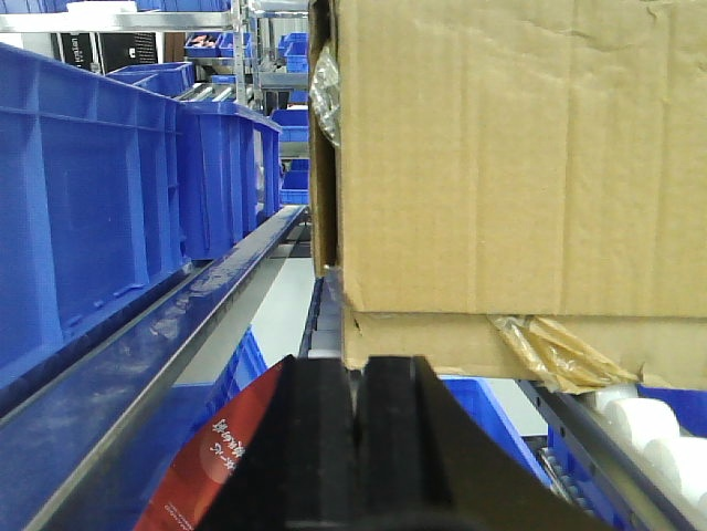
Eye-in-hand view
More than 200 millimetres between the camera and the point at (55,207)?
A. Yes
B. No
A
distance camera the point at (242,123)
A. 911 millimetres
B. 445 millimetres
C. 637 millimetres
C
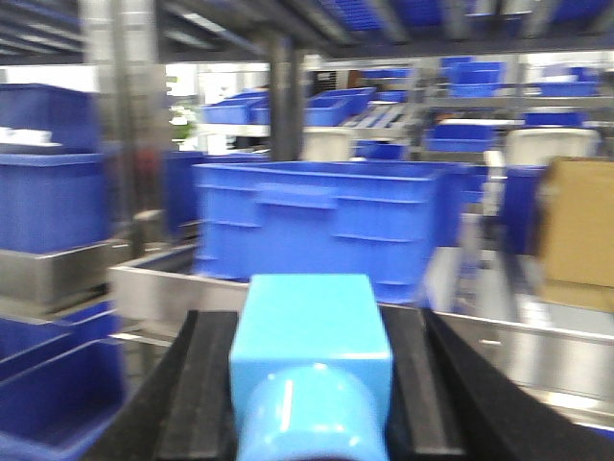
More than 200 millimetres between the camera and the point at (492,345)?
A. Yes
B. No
A
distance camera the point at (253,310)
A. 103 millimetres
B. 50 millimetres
A
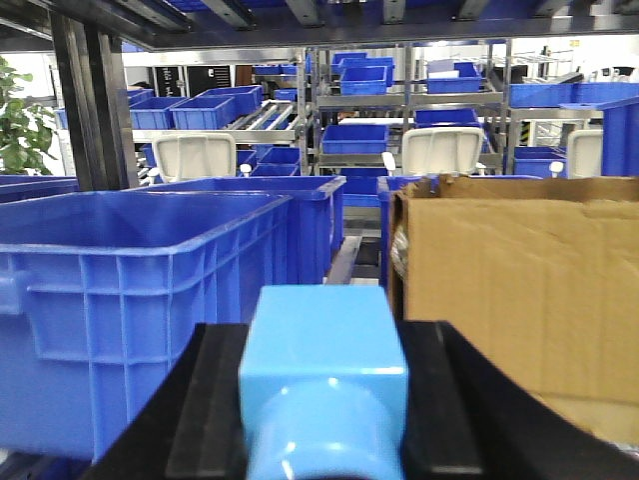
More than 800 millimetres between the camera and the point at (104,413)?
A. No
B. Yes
A
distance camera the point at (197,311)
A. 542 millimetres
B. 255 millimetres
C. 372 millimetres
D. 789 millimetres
C
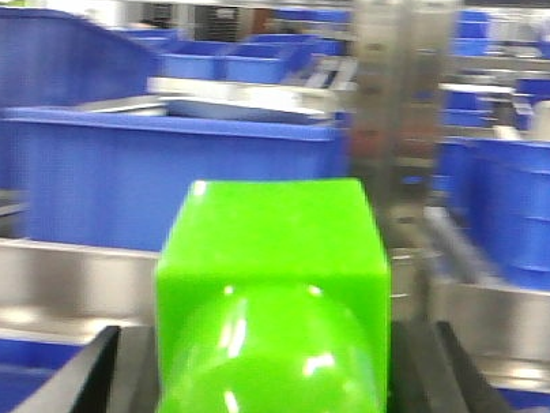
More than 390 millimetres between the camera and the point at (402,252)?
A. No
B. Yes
B
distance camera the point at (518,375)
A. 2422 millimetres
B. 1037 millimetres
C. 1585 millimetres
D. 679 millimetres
D
